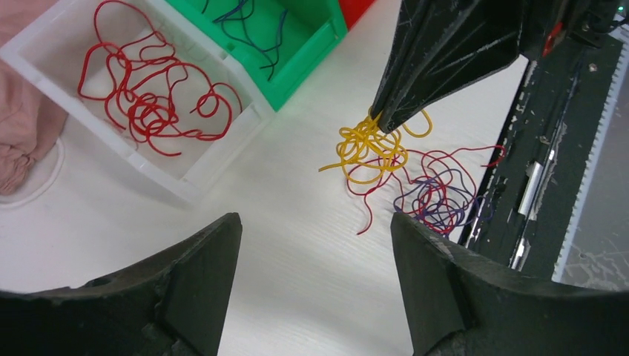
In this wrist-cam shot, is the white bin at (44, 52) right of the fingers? No.
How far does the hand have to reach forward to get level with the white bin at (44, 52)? 170mm.
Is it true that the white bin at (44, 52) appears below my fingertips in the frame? No.
